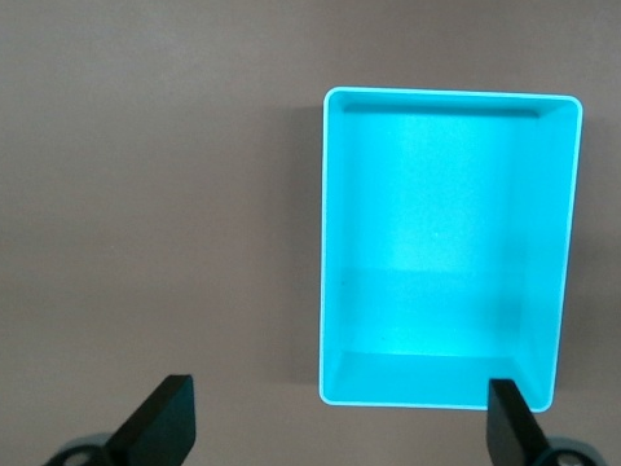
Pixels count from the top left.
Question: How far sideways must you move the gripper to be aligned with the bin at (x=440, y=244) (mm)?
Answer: 86 mm right

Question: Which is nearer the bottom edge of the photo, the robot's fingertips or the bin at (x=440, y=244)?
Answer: the robot's fingertips

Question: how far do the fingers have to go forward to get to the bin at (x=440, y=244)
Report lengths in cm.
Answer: ~41.2 cm

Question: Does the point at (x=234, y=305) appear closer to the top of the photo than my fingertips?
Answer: yes

